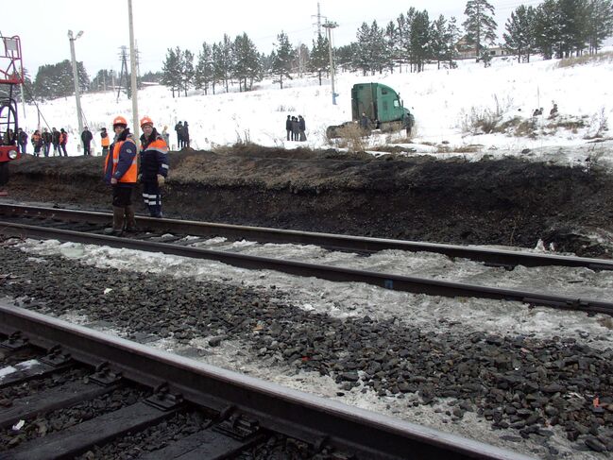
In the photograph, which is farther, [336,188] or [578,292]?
[336,188]

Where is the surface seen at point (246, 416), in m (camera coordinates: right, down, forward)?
(-0.35, 1.08, 3.15)

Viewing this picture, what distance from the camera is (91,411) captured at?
11.1ft

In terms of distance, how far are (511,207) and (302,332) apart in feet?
20.2

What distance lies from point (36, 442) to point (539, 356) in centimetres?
340

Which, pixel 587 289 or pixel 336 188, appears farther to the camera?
pixel 336 188

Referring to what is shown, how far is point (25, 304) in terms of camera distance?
583cm

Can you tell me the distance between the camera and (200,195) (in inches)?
548

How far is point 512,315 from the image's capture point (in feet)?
16.7

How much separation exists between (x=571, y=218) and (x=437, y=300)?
4289 mm

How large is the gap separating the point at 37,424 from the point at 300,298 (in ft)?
10.00

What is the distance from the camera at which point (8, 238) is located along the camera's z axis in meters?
9.99

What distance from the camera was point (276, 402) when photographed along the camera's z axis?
3.08m

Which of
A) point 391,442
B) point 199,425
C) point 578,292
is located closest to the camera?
point 391,442

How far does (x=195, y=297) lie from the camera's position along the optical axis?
5810mm

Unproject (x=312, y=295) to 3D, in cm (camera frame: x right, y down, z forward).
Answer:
(6, 71, 594)

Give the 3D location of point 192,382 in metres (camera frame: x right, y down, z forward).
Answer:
(-0.73, 0.97, 3.46)

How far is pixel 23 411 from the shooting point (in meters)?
3.38

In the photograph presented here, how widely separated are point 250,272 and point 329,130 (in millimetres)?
18114

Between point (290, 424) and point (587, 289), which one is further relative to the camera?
point (587, 289)

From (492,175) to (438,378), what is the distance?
7120 millimetres

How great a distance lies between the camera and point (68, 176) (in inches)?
727

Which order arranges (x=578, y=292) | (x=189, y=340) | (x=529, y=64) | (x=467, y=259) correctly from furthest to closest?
(x=529, y=64)
(x=467, y=259)
(x=578, y=292)
(x=189, y=340)
